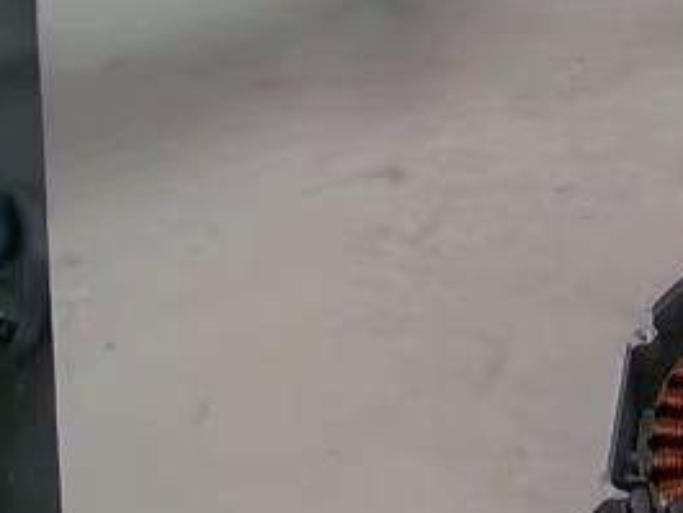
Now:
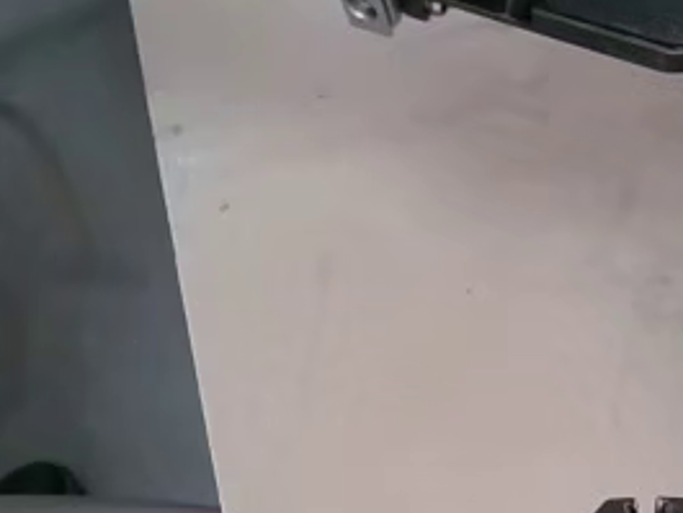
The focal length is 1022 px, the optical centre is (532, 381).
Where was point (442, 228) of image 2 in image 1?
[314, 379]
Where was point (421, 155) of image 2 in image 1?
[302, 302]
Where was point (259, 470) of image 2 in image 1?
out of view
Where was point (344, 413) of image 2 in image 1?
out of view
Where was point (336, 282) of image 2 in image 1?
[205, 429]
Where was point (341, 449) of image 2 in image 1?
out of view
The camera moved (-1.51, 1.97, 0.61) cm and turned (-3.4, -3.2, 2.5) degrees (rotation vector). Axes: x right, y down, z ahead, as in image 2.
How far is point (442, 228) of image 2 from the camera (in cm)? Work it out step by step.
Match in image 1: (314, 379)
Lens distortion: small
Without the rotation = (314, 379) rotated by (3.4, 3.2, -2.5) degrees = (372, 327)
Shift in y = 327 - 228 = 99 px
Pixels from centre = 327 - 381 = -54 px
Depth = (focal length * move down - pixels from centre * move ahead) / shift = (1022 * 1.97 - (-54) * 0.61) / 99 = (2013.34 - (-32.94)) / 99 = 2046.28 / 99 = 20.7 cm
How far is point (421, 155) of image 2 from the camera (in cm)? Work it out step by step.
Match in image 1: (302, 302)
Lens distortion: small
Without the rotation = (302, 302) rotated by (3.4, 3.2, -2.5) degrees = (356, 251)
Shift in y = 251 - 155 = 96 px
Pixels from centre = 251 - 381 = -130 px
Depth = (focal length * move down - pixels from centre * move ahead) / shift = (1022 * 1.97 - (-130) * 0.61) / 96 = (2013.34 - (-79.3)) / 96 = 2092.64 / 96 = 21.8 cm
